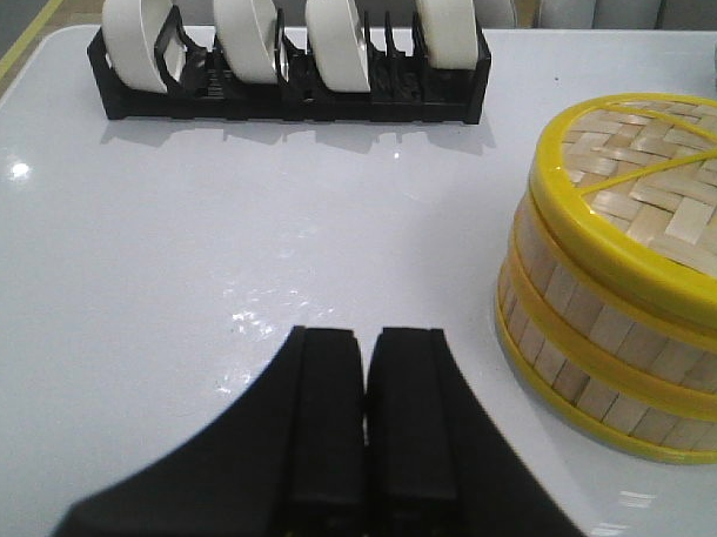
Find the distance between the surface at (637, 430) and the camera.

36.4 cm

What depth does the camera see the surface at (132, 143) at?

58.4 cm

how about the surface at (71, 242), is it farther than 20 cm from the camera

yes

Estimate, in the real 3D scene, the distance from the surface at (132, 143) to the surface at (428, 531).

58.4 cm

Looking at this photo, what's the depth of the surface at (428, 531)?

7.5 cm

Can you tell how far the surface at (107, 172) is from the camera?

55.3 cm

